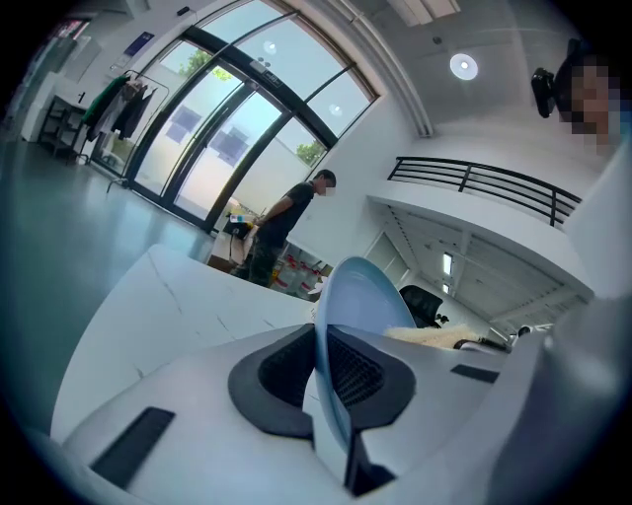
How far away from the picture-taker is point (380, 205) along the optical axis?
3.241 metres

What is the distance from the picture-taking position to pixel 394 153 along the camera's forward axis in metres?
2.817

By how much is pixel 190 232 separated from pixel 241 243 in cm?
78.5

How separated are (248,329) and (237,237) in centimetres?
208.3

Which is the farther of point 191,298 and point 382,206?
point 382,206

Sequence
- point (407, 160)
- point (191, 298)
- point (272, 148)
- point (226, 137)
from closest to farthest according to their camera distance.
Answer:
1. point (191, 298)
2. point (226, 137)
3. point (272, 148)
4. point (407, 160)

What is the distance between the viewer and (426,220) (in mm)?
2643

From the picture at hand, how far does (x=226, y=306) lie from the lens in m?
0.311

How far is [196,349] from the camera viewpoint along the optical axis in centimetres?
17.5

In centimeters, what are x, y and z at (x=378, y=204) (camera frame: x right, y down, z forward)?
(144.0, -107.3, 320.2)

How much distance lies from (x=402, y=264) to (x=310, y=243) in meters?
3.815

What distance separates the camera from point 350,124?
7.884ft

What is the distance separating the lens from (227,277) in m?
0.404

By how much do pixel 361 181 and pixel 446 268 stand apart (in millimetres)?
2854

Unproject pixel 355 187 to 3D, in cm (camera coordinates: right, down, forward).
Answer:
(76.5, -125.2, 276.0)

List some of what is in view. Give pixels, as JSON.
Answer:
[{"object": "plate", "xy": [360, 285]}]

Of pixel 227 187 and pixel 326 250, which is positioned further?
pixel 326 250

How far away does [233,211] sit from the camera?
215.6 cm
